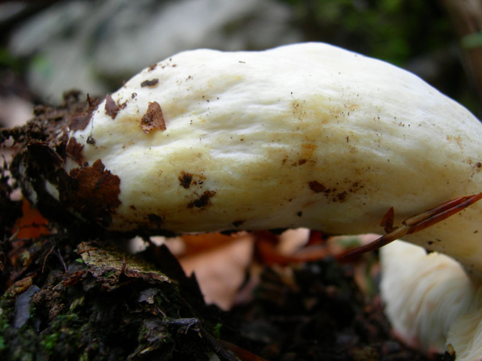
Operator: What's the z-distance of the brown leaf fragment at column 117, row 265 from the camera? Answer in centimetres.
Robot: 10.4
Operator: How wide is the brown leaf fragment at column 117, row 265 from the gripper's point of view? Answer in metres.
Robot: 0.007
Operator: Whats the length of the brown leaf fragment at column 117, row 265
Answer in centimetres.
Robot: 1.8
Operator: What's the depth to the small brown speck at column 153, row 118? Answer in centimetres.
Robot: 10.8
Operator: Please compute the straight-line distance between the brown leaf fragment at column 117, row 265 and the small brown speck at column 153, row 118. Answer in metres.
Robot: 0.027
